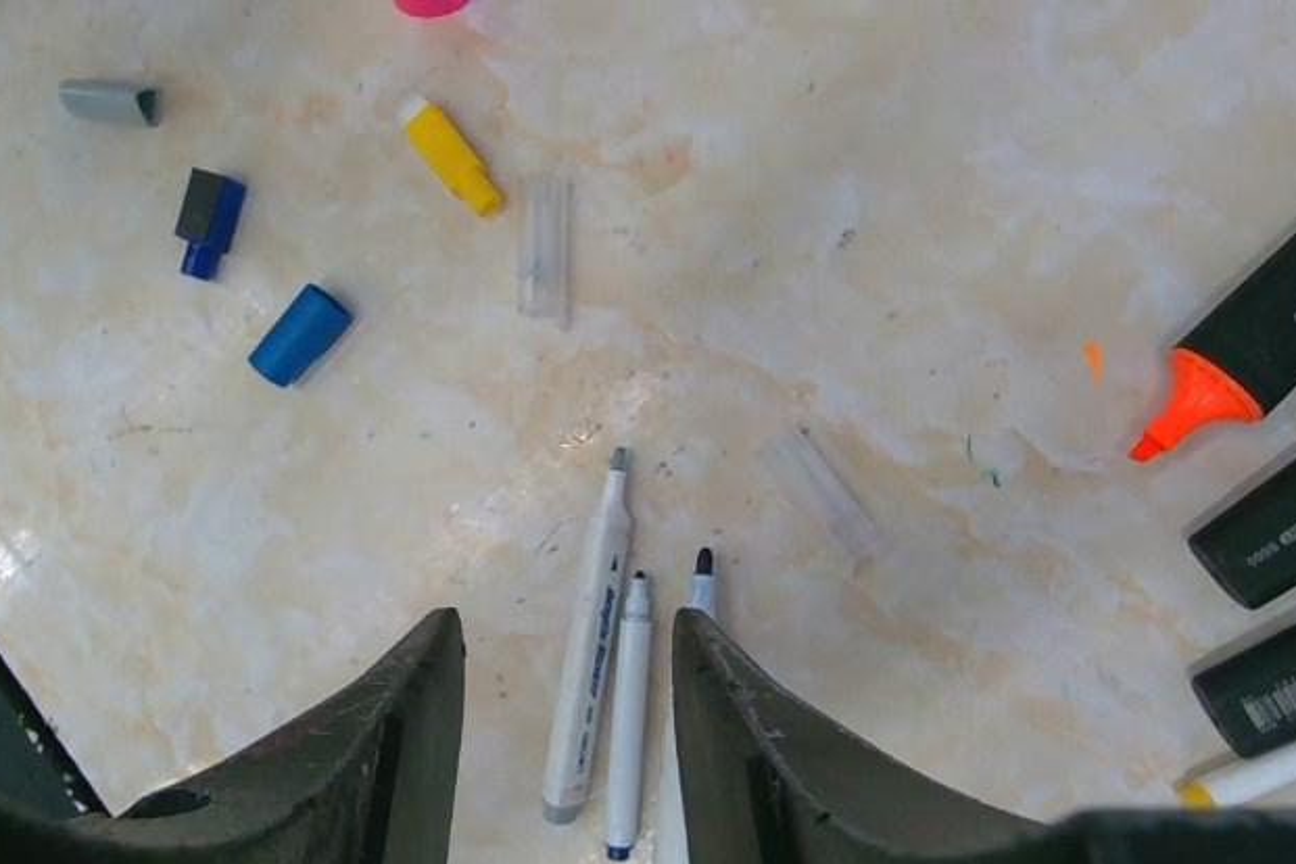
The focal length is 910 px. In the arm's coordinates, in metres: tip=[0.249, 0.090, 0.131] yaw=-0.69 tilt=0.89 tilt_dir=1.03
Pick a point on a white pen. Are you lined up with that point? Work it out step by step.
White pen: pixel (608, 526)
Spot straight below the gripper: (646, 581)
Error right in the picture ~ -0.011 m
Error up in the picture ~ 0.016 m
Picture right, in the arm's axes = (cos(yaw), sin(yaw)) = (cos(-0.69), sin(-0.69)) = (0.771, -0.637)
Picture up, in the arm's axes = (-sin(yaw), cos(yaw)) = (0.637, 0.771)
Move = error right * picture right + error up * picture up = -0.011 * (0.771, -0.637) + 0.016 * (0.637, 0.771) = (0.002, 0.019) m
New position = tip + move = (0.249, 0.090) + (0.002, 0.019) = (0.251, 0.109) m
Length of the move = sqrt(0.002**2 + 0.019**2) = 0.019 m
Lined up (within 0.02 m)? 0.019 < 0.02, so yes
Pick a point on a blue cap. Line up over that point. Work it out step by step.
Blue cap: pixel (314, 322)
Spot straight below the gripper: (646, 581)
Error right in the picture ~ -0.101 m
Error up in the picture ~ 0.077 m
Picture right, in the arm's axes = (cos(yaw), sin(yaw)) = (cos(-0.69), sin(-0.69)) = (0.771, -0.637)
Picture up, in the arm's axes = (-sin(yaw), cos(yaw)) = (0.637, 0.771)
Move = error right * picture right + error up * picture up = -0.101 * (0.771, -0.637) + 0.077 * (0.637, 0.771) = (-0.029, 0.124) m
New position = tip + move = (0.249, 0.090) + (-0.029, 0.124) = (0.220, 0.214) m
Length of the move = sqrt((-0.029)**2 + 0.124**2) = 0.127 m
Lined up already (within 0.02 m)? 0.127 >= 0.02, so no
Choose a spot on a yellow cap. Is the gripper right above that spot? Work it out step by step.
Yellow cap: pixel (435, 136)
Spot straight below the gripper: (646, 581)
Error right in the picture ~ -0.062 m
Error up in the picture ~ 0.130 m
Picture right, in the arm's axes = (cos(yaw), sin(yaw)) = (cos(-0.69), sin(-0.69)) = (0.771, -0.637)
Picture up, in the arm's axes = (-sin(yaw), cos(yaw)) = (0.637, 0.771)
Move = error right * picture right + error up * picture up = -0.062 * (0.771, -0.637) + 0.130 * (0.637, 0.771) = (0.035, 0.140) m
New position = tip + move = (0.249, 0.090) + (0.035, 0.140) = (0.284, 0.230) m
Length of the move = sqrt(0.035**2 + 0.140**2) = 0.144 m
Lined up (within 0.02 m)? 0.144 >= 0.02, so no
